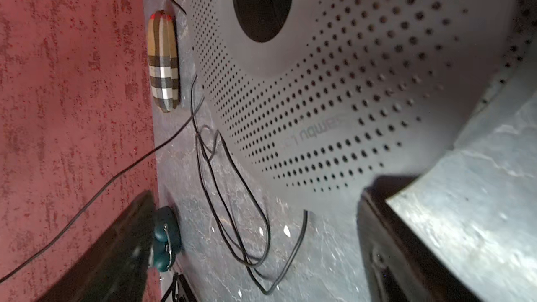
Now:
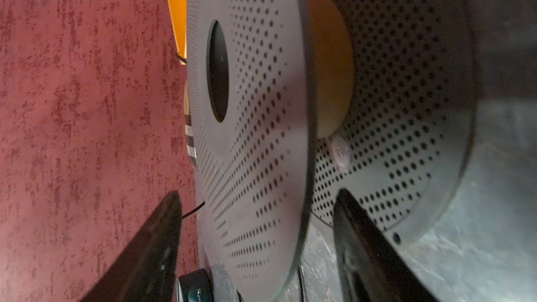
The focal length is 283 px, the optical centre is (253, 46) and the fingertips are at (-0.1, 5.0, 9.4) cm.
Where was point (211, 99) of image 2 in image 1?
[240, 21]
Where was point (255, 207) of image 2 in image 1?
[356, 116]
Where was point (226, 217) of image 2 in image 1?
[276, 138]
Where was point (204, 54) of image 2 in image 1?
out of view
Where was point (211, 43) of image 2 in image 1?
out of view
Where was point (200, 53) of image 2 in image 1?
out of view
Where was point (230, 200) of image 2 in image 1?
[291, 119]
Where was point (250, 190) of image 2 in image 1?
[347, 99]
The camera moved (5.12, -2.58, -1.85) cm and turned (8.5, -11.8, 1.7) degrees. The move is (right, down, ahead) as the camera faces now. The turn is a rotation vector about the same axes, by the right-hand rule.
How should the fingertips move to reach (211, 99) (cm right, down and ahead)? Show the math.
Match in image 1: (240, 21)
Lens distortion: small
Without the rotation = (240, 21) rotated by (-8.5, 11.8, -1.7) degrees = (299, 63)
Shift in x = 299 − 211 = 88 px
Pixels from centre = 299 − 253 = 46 px
Depth = (focal length × move right − pixels from centre × move ahead) ÷ shift = (283 × 5.12 − 46 × (-1.85)) ÷ 88 = (1448.96 − (-85.1)) ÷ 88 = 1534.06 ÷ 88 = 17.4 cm
Right of the camera ≈ -2.6 cm
Down from the camera ≈ 3.1 cm
From the fingertips = (right, down, depth) − fingertips = (-2.6, 3.1, 17.4) − (-0.1, 5.0, 9.4) = (-2.5, -1.9, 8.0) cm
Would the fingertips close on that exact spot? no
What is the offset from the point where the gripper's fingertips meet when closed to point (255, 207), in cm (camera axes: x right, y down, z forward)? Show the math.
Match in image 1: (356, 116)
Lens distortion: small
Without the rotation = (356, 116) rotated by (-8.5, 11.8, -1.7) degrees = (440, 169)
Shift in x = 440 − 255 = 185 px
Pixels from centre = 440 − 253 = 187 px
Depth = (focal length × move right − pixels from centre × move ahead) ÷ shift = (283 × 5.12 − 187 × (-1.85)) ÷ 185 = (1448.96 − (-345.95)) ÷ 185 = 1794.91 ÷ 185 = 9.7 cm
Right of the camera ≈ 0.1 cm
Down from the camera ≈ 5.2 cm
From the fingertips = (right, down, depth) − fingertips = (0.1, 5.2, 9.7) − (-0.1, 5.0, 9.4) = (0.2, 0.2, 0.3) cm
Would the fingertips close on that exact spot? yes
